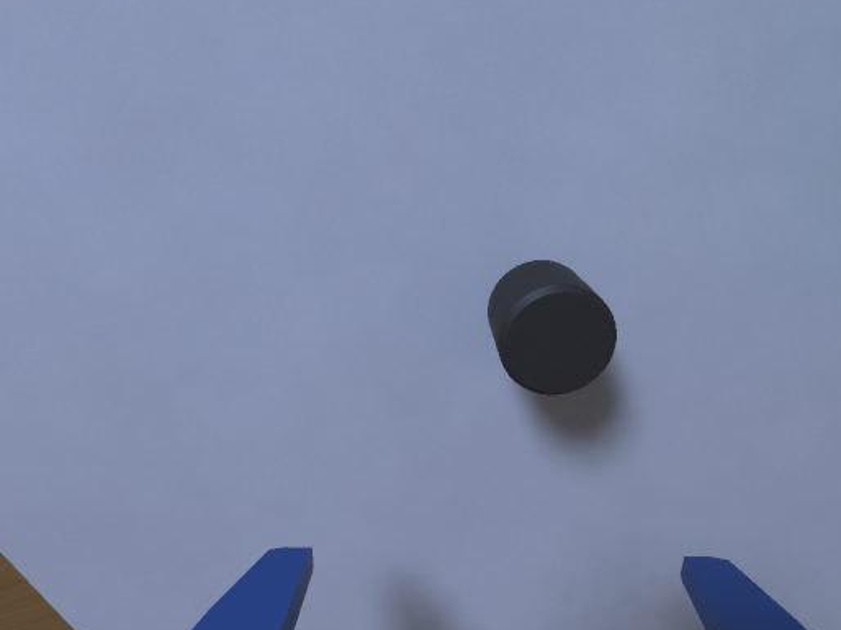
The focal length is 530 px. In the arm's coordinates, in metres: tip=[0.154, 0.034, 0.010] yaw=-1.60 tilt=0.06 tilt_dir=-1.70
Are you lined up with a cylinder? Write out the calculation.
Cylinder: pixel (550, 328)
Where the gripper would land: (481, 458)
Offset right in the picture ≈ 0.009 m
Offset up in the picture ≈ 0.045 m
Picture right, in the arm's axes = (cos(yaw), sin(yaw)) = (cos(-1.60), sin(-1.60)) = (-0.029, -1.000)
Picture up, in the arm's axes = (-sin(yaw), cos(yaw)) = (1.000, -0.029)
Move = offset right × picture right + offset up × picture up = 0.009 × (-0.029, -1.000) + 0.045 × (1.000, -0.029) = (0.045, -0.010) m
Goal = tip + move = (0.154, 0.034) + (0.045, -0.010) = (0.199, 0.024) m
Distance to move = √(0.045² + (-0.010)²) = 0.046 m
Lined up (within 0.02 m)? 0.046 ≥ 0.02, so no
